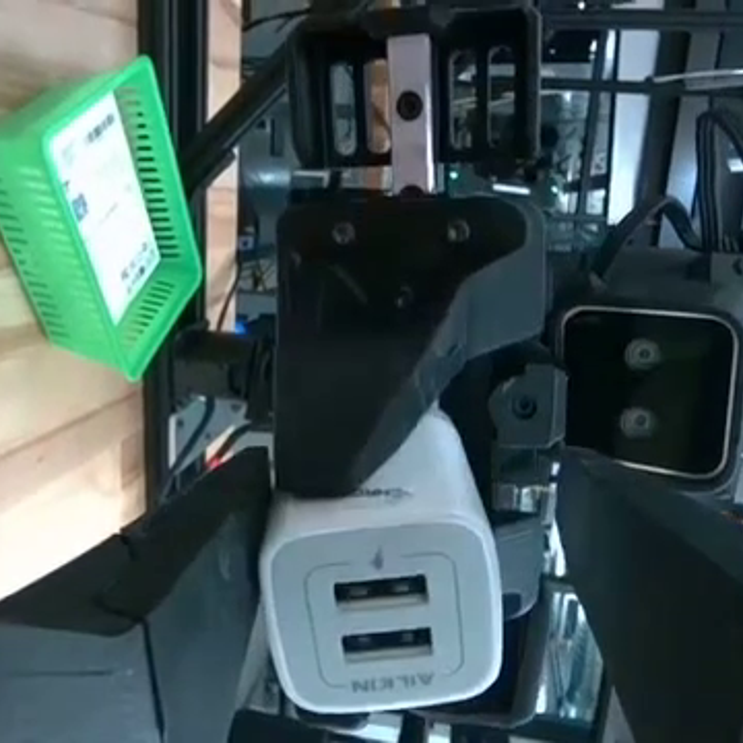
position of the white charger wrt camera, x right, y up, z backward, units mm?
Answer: (2, -25, -87)
